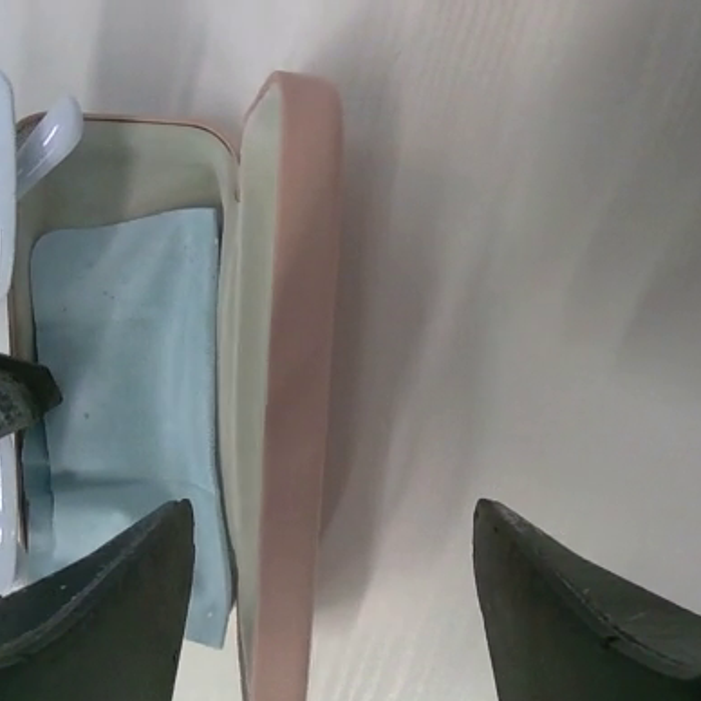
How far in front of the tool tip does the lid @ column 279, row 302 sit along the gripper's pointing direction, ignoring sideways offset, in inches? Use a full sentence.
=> The gripper's remaining advance to be level with the lid @ column 279, row 302 is 1.5 in.
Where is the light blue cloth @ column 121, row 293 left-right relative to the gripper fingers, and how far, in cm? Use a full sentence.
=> For the fingers to line up with the light blue cloth @ column 121, row 293, the hand should shift 6.5 cm to the left.
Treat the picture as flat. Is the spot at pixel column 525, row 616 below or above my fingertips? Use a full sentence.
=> In the picture, the spot at pixel column 525, row 616 is below the fingertips.
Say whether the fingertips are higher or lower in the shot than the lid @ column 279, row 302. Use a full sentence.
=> The fingertips are lower in the shot.
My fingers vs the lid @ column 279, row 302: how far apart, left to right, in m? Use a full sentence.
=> The lateral shift required before the jaws line up with the lid @ column 279, row 302 is 0.011 m to the left.
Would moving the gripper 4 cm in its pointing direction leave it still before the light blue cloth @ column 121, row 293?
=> Yes.
